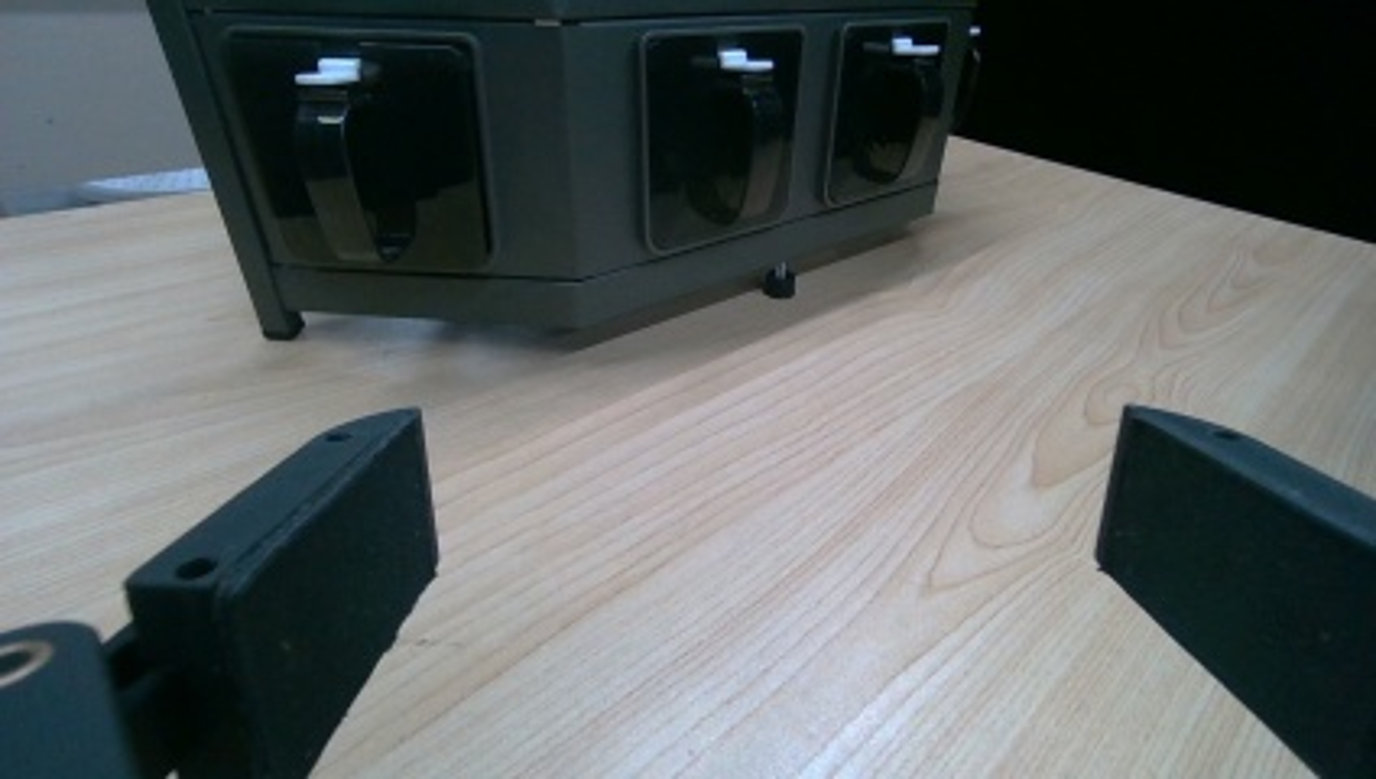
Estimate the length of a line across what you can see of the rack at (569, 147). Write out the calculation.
True size ≈ 35.4 cm
Opposite edges: (209, 170), (939, 170)
Size in the image = 939 - 209 = 730 px
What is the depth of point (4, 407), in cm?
25.3
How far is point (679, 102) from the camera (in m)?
0.266
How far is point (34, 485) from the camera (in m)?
0.220
